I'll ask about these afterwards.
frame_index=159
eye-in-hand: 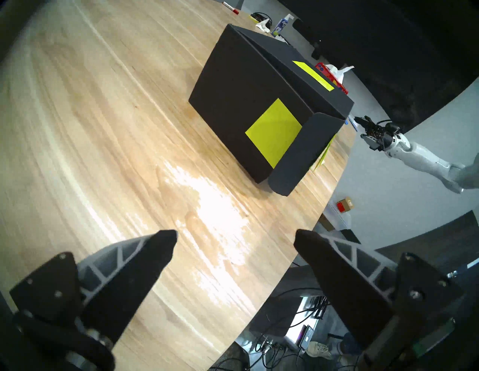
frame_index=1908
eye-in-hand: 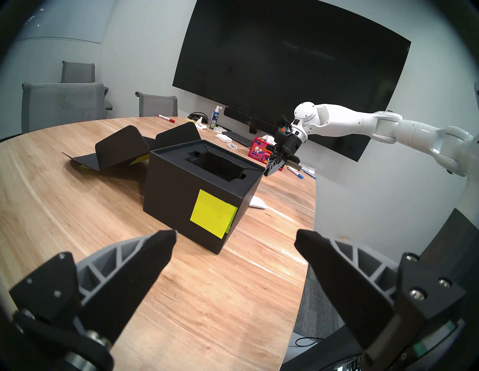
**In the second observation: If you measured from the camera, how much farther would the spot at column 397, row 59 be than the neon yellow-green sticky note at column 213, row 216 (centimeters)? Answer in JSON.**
{"result_cm": 57.5}

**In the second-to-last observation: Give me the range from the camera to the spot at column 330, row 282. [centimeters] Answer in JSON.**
{"result_cm": 7.6}

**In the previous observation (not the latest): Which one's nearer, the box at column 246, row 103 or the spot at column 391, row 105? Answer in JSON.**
{"result": "box at column 246, row 103"}

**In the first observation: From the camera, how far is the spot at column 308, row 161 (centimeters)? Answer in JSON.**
{"result_cm": 25.1}

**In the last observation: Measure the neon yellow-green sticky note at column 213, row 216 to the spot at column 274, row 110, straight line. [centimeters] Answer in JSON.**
{"result_cm": 121.8}

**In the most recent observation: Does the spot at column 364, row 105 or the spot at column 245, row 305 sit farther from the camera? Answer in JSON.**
{"result": "spot at column 364, row 105"}

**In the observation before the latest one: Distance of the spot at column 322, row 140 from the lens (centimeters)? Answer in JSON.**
{"result_cm": 22.6}

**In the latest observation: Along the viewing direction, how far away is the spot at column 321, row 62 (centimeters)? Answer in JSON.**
{"result_cm": 112.9}

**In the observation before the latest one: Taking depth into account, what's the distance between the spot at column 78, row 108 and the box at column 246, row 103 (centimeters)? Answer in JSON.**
{"result_cm": 24.0}

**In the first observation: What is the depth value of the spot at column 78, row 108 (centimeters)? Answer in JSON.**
{"result_cm": 21.1}

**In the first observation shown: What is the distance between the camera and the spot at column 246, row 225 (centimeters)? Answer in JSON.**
{"result_cm": 28.2}

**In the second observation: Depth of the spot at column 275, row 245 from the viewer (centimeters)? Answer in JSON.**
{"result_cm": 48.0}

